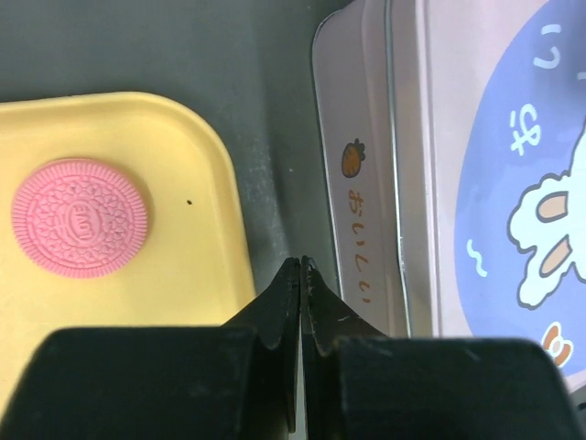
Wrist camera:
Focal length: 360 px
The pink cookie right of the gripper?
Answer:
Nope.
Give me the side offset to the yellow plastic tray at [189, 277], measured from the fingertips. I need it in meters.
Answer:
Left: 0.046 m.
